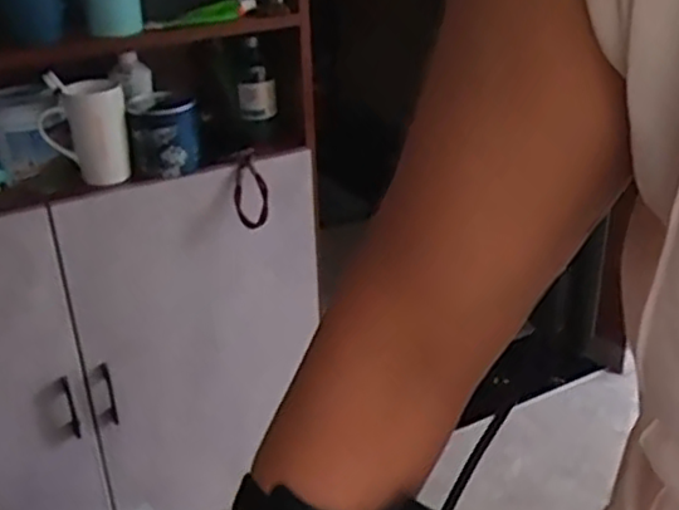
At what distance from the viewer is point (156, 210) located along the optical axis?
4.088ft

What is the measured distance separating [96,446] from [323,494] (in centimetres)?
110.7

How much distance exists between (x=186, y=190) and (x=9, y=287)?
303 millimetres

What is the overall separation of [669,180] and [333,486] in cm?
20.7

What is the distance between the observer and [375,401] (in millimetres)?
377

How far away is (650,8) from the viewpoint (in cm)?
23.3

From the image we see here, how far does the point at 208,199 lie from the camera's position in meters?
1.278

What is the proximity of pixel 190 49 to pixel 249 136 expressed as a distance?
178 millimetres

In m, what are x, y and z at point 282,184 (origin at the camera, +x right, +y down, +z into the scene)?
(-0.096, -0.119, 1.329)

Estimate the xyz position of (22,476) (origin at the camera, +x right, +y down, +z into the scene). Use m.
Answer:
(-0.519, 0.363, 1.290)

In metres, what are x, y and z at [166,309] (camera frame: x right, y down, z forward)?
(-0.291, 0.092, 1.330)

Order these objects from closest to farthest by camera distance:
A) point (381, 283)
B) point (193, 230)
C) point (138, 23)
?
point (381, 283) < point (138, 23) < point (193, 230)

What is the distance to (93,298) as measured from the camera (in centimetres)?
123.4

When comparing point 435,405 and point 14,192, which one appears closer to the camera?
point 435,405

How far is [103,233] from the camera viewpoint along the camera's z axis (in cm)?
120.3

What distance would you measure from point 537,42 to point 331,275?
4.074 feet

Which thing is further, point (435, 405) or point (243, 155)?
point (243, 155)

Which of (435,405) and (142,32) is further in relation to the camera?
(142,32)

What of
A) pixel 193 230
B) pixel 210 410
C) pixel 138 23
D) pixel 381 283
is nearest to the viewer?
pixel 381 283

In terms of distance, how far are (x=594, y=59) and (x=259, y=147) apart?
1.108 metres

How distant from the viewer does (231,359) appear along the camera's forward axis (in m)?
1.536

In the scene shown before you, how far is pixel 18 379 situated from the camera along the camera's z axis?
1.216m

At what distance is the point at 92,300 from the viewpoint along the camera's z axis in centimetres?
123.4
